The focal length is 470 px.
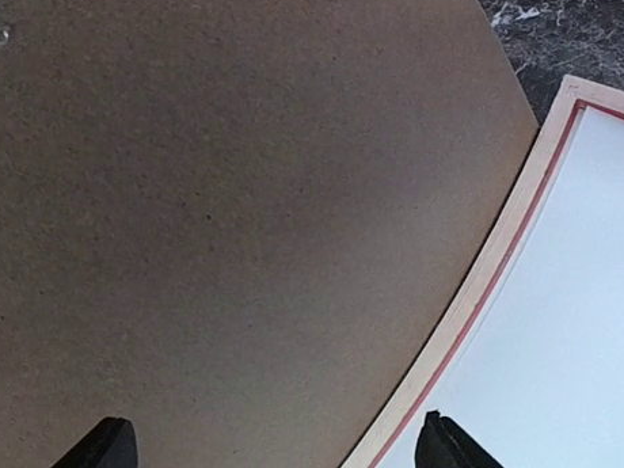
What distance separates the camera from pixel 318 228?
0.195 meters

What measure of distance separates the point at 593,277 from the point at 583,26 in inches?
7.31

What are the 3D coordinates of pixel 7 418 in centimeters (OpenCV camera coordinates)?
(-10.9, 6.9, 13.5)

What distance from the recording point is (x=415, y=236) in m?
0.242

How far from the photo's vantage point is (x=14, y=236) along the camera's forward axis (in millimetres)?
118

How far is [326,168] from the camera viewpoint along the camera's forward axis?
0.184 m

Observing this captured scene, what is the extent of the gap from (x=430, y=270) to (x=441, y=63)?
0.118 m

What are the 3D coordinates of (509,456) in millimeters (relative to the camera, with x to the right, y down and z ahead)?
(124, 138, 250)

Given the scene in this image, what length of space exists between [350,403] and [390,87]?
0.606ft

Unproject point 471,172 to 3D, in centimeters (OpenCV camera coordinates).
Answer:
(9.0, -3.4, 25.2)

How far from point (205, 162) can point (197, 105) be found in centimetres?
2.0

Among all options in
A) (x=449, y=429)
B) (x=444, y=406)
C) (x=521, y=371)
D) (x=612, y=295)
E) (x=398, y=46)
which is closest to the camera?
(x=449, y=429)

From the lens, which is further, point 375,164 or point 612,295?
point 612,295

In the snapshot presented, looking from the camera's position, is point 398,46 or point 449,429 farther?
point 398,46

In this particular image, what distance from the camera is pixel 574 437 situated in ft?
0.755

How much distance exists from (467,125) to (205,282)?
157mm

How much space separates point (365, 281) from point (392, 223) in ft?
0.104

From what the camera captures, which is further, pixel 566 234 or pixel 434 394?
pixel 434 394

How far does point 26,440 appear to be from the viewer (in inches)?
5.63

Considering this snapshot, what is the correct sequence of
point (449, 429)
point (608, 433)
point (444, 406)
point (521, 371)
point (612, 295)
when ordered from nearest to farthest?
point (449, 429) → point (608, 433) → point (612, 295) → point (521, 371) → point (444, 406)

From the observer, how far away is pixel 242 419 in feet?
0.706

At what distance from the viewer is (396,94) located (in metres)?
0.192

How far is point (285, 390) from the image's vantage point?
22.5cm
